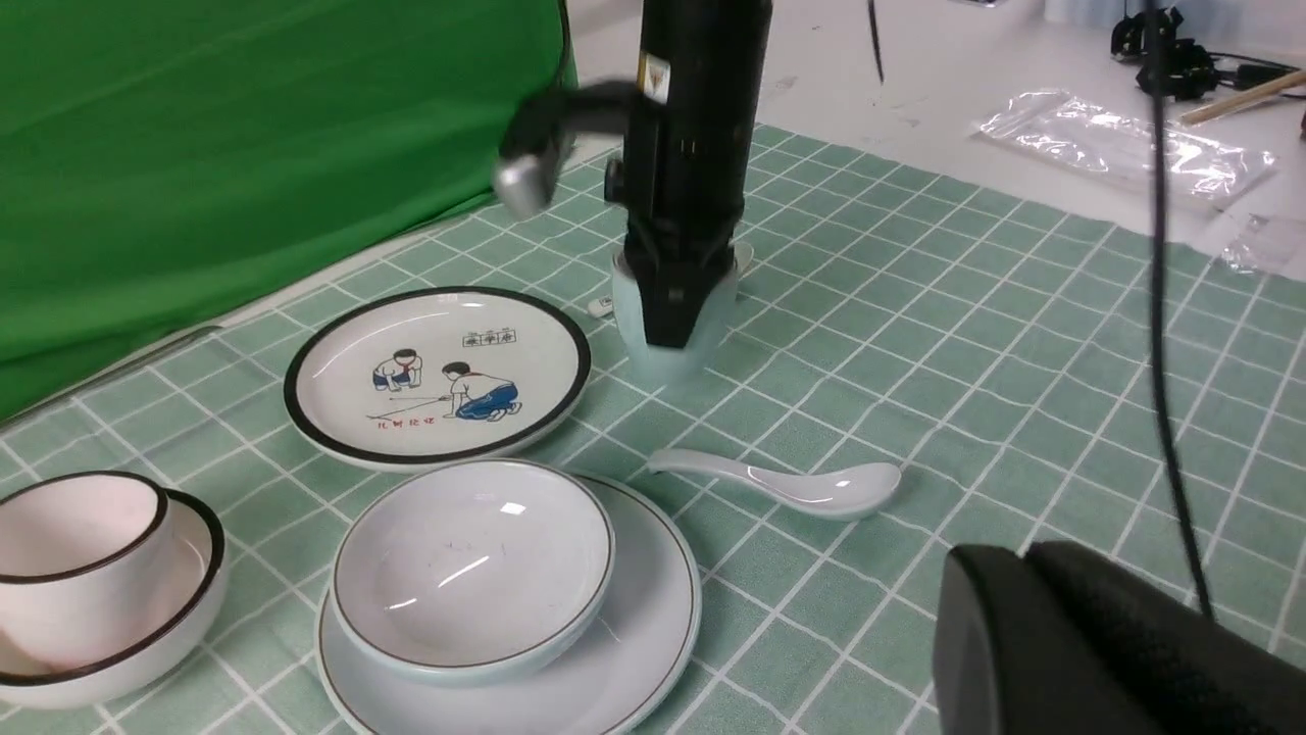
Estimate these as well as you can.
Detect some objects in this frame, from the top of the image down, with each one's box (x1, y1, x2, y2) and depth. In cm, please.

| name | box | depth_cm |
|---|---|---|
| wooden stick | [1179, 69, 1306, 125] | 99.9 |
| clear plastic bag | [978, 90, 1275, 208] | 97.2 |
| clear plastic bag | [1221, 214, 1306, 274] | 76.6 |
| white spoon | [586, 242, 754, 318] | 67.9 |
| white plate with black rim | [284, 287, 591, 473] | 60.4 |
| white spoon | [647, 448, 901, 521] | 51.0 |
| white bowl | [332, 459, 615, 686] | 46.2 |
| white bowl | [0, 472, 172, 669] | 41.3 |
| white plate | [317, 476, 702, 735] | 43.4 |
| white bowl | [0, 491, 228, 709] | 39.7 |

